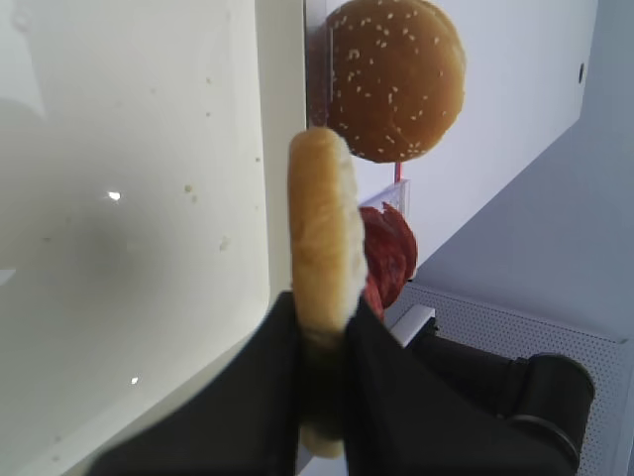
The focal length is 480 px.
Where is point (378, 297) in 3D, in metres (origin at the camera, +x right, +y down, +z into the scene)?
(0.036, 0.049, 0.289)

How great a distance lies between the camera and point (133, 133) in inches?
7.79

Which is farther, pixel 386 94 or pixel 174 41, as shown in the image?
pixel 386 94

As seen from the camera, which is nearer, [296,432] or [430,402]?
[430,402]

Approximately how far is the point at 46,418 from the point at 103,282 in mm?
55

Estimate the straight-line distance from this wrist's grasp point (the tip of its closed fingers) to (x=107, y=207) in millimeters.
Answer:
116

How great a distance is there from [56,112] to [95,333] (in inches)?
3.49

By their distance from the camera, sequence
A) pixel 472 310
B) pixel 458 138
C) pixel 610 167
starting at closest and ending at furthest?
pixel 458 138 → pixel 610 167 → pixel 472 310

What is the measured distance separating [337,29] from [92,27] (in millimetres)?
124

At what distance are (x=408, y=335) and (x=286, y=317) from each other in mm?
405

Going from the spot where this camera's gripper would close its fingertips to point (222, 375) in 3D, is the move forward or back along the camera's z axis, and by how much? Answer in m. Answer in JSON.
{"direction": "back", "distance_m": 0.041}

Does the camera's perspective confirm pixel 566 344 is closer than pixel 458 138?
No

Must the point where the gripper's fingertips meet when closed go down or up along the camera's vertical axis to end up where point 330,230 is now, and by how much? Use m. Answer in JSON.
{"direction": "up", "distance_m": 0.025}

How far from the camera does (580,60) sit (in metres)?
1.302

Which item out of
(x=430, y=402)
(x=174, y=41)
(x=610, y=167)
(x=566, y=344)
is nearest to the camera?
(x=430, y=402)

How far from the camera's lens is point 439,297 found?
1.727 metres

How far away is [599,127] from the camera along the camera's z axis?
141.7cm

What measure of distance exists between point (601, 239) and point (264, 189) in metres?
1.466

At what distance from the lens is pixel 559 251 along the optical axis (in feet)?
4.975

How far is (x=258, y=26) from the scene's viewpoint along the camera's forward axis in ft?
0.812

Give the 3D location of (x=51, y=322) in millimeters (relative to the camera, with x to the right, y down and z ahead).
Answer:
(-100, 40, 182)

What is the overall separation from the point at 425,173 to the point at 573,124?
1.166 meters

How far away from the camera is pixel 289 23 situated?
244 millimetres

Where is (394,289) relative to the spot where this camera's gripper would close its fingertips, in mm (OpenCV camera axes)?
(50, 21, 200)

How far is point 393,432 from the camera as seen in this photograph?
61mm

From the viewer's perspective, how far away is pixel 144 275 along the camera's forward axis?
21.5cm

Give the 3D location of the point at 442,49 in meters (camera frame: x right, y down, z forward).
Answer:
(0.062, -0.084, 0.246)
